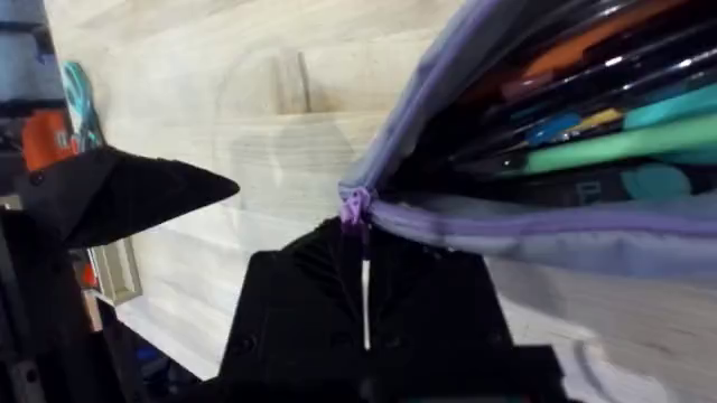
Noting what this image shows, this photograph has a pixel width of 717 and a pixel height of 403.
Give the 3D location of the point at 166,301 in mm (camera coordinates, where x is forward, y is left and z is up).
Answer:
(591, 284, -154)

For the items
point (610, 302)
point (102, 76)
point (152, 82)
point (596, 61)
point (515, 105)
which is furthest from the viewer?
point (102, 76)

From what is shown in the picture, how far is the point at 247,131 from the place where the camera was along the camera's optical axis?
37.5 centimetres

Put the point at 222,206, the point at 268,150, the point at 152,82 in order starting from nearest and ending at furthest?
the point at 268,150
the point at 222,206
the point at 152,82

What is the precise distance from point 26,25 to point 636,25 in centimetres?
347.2

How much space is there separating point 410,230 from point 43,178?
186 mm

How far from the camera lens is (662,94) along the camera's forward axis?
0.153m

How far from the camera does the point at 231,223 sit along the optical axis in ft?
1.404

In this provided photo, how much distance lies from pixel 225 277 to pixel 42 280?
0.263 meters

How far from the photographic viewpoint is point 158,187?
21.6 centimetres

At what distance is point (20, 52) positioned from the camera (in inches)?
110.04

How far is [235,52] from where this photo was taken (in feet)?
1.183

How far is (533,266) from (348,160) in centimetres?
14.5

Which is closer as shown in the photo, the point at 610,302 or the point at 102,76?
the point at 610,302

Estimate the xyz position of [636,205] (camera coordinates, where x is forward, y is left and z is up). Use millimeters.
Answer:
(129, -86, -3)

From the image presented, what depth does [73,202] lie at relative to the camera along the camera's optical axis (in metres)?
0.206

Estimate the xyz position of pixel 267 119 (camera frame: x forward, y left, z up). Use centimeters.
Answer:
(35.3, 8.3, 6.6)

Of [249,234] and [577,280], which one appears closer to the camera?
[577,280]

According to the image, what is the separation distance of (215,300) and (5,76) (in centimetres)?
358.8

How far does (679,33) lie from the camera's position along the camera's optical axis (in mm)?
146

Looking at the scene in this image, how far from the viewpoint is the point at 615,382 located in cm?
21.7

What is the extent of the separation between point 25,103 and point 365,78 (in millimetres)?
4034

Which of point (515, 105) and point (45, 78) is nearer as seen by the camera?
point (515, 105)
